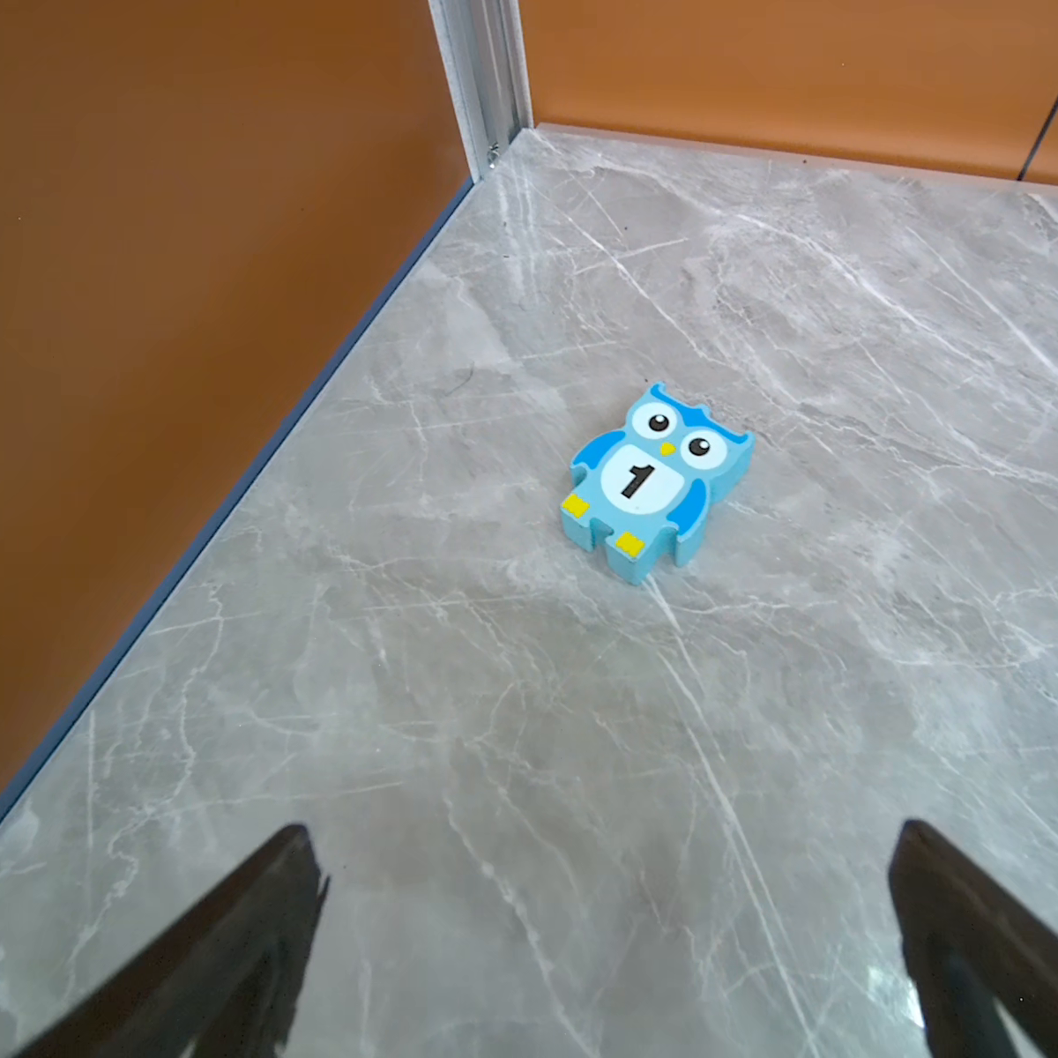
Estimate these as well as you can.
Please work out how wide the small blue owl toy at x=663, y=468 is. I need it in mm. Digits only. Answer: 52
